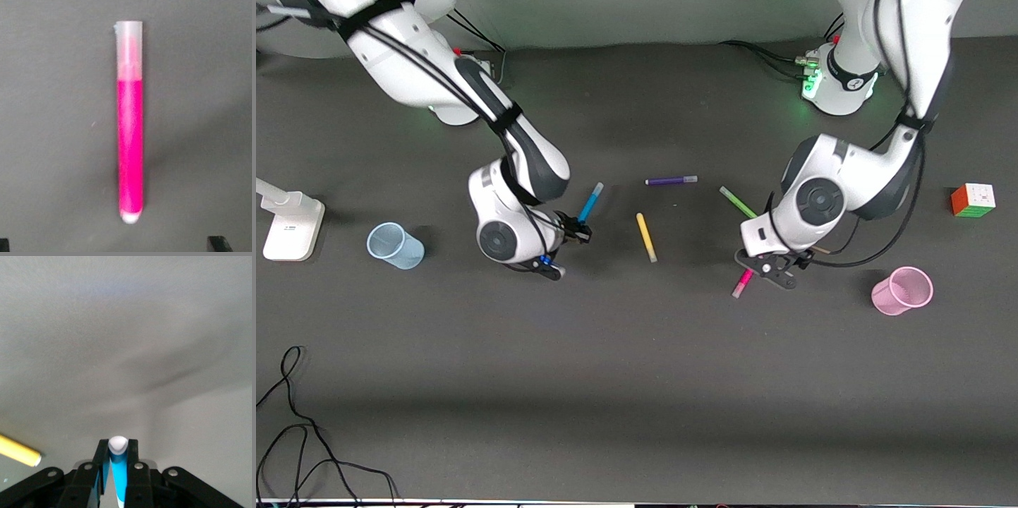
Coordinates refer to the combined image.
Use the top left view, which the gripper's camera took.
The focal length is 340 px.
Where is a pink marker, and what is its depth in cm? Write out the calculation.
Location: (129, 147)
Endpoints: (128, 21), (131, 223)
Span in the image = sqrt((131 - 128)**2 + (223 - 21)**2) = 202 px
True span ~ 13.5 cm
Depth = focal length * true span / span in the image = 340 * 13.5 / 202 = 22.7 cm
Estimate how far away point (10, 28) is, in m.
0.210
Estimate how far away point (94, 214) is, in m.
0.247
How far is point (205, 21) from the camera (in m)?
0.215
